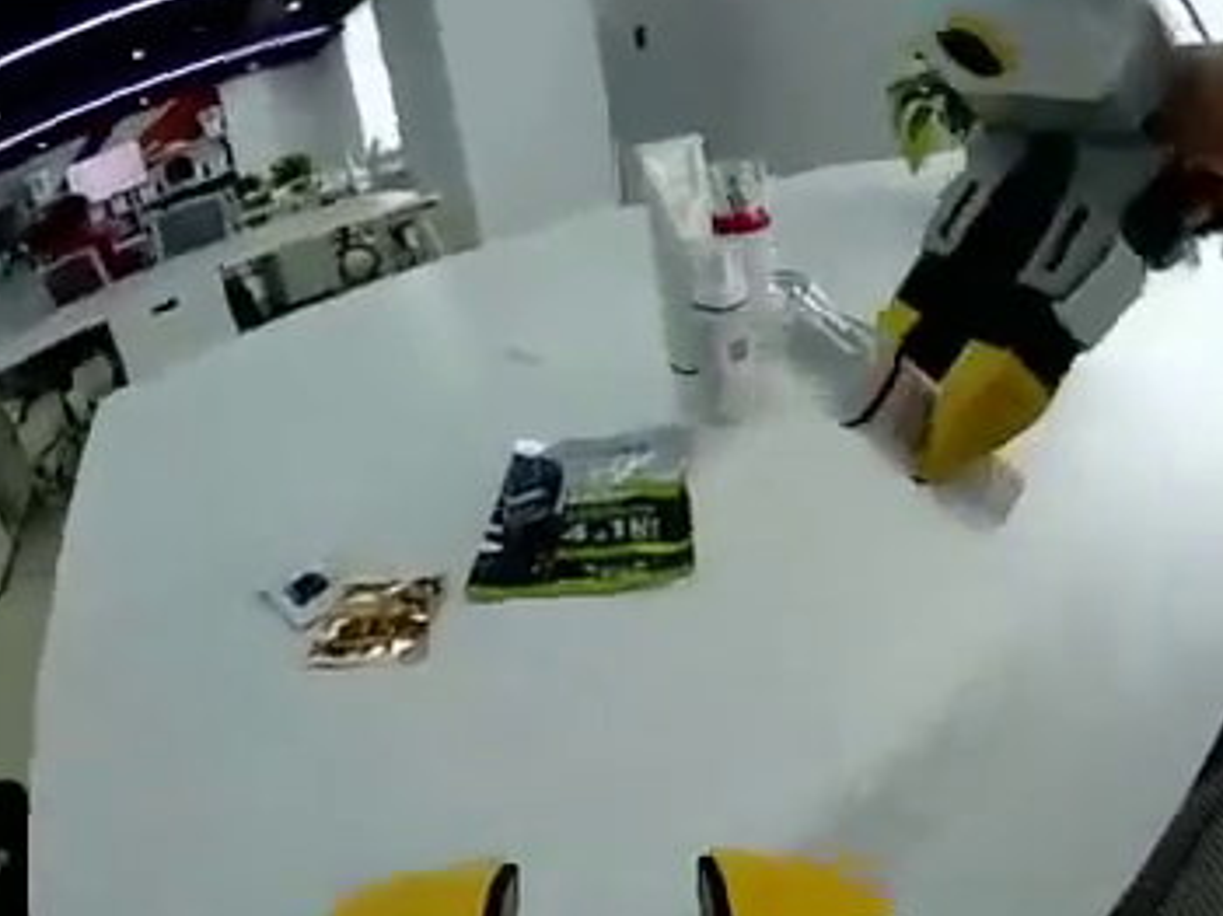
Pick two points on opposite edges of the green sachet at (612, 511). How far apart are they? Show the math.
Actual size ~ 11.4 cm
Edge pixels: (490, 518), (689, 508)
Size in pixels = sqrt((689 - 490)**2 + (518 - 508)**2) = 199 px
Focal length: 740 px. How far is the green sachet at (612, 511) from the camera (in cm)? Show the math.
Distance from the camera = focal length * actual size / size in pixels = 740 * 11.4 / 199 = 42.4 cm
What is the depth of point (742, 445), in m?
0.449
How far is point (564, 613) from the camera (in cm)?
34.4
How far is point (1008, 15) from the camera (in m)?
0.144
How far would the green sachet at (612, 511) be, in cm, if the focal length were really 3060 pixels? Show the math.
Distance from the camera = focal length * actual size / size in pixels = 3060 * 11.4 / 199 = 175.3 cm
